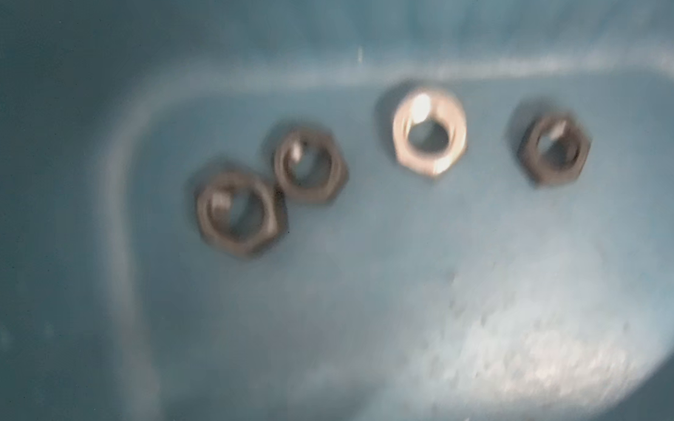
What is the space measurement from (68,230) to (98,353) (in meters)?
0.037

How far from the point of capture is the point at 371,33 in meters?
0.134

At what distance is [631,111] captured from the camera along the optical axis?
12.6 cm

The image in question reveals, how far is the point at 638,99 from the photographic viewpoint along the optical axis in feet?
0.413

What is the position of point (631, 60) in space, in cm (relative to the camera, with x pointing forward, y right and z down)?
(12.6, 9.9, -4.8)

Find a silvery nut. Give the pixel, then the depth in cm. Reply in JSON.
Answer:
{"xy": [429, 134], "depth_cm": 13.5}

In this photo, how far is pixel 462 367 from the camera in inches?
5.25

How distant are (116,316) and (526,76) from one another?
153 mm

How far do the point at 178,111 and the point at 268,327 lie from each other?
0.229 feet

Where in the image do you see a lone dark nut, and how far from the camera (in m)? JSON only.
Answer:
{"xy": [553, 147], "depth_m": 0.127}

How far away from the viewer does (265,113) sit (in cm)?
14.4

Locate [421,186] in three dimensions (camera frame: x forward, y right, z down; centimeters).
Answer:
(13.7, 2.9, -0.7)

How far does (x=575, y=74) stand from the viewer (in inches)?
5.10

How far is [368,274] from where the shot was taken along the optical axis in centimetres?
13.9

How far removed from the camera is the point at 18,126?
0.427ft
